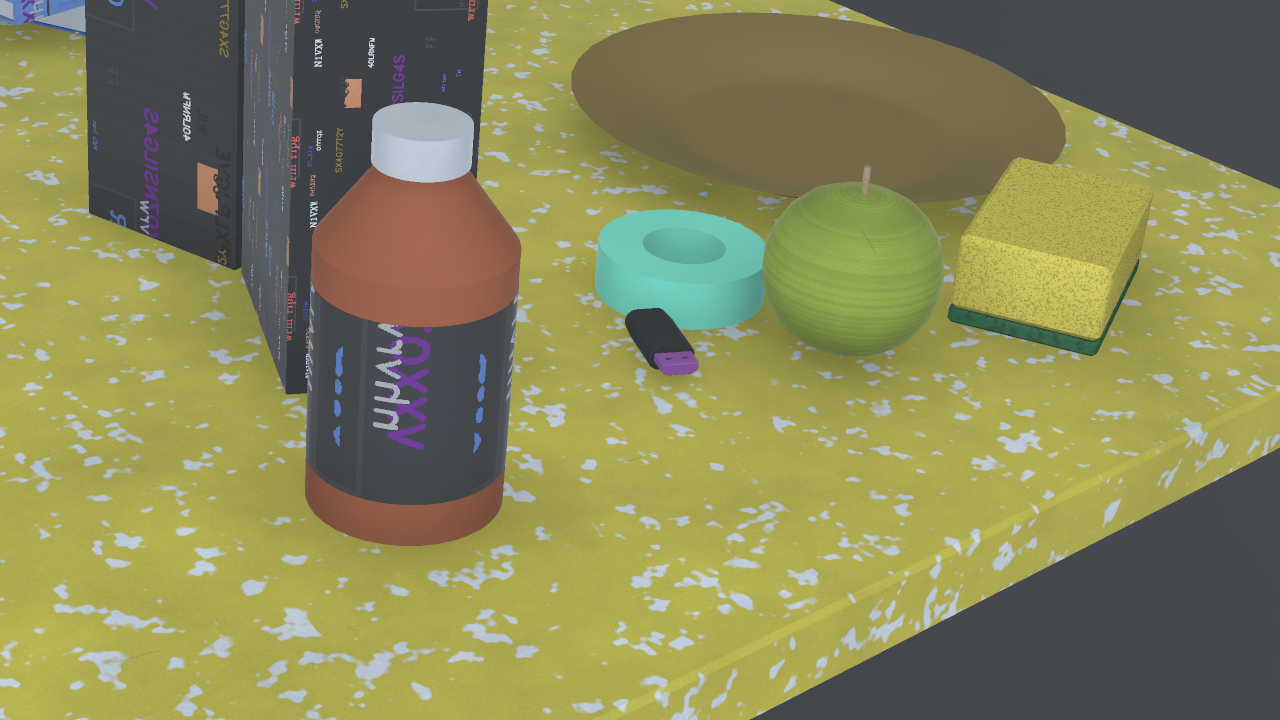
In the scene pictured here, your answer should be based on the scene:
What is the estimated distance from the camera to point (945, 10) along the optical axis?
1.485 metres

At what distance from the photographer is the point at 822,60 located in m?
1.120

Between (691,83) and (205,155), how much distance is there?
28.5 cm

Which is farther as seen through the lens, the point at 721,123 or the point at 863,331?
the point at 721,123

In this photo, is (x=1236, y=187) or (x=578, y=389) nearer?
(x=578, y=389)

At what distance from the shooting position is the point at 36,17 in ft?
3.444

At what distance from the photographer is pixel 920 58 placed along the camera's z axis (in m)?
1.118

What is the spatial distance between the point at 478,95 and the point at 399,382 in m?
0.119

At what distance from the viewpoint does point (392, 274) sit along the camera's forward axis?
2.275ft

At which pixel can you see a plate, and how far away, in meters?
(814, 105), 1.083 meters

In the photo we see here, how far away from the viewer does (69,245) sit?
89.7 cm

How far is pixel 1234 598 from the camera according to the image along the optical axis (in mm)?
1441

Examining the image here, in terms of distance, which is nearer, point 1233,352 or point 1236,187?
point 1233,352

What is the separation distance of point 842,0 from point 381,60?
2.706 ft

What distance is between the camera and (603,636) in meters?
0.702

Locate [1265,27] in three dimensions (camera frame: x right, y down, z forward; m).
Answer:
(0.348, -0.185, 1.319)

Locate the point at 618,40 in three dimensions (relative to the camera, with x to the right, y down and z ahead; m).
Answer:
(-0.010, -0.147, 1.092)
